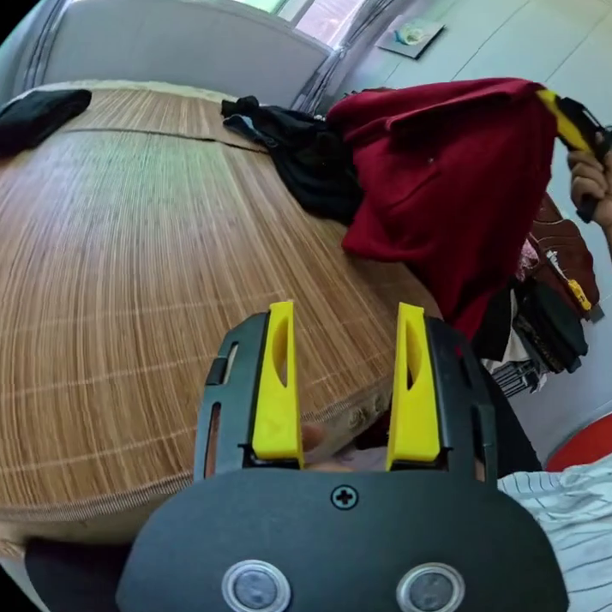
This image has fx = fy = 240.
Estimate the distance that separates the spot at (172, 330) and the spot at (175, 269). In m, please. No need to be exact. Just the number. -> 0.09
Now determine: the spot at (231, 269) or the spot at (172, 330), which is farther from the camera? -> spot at (231, 269)
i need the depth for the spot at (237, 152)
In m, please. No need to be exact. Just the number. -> 0.57
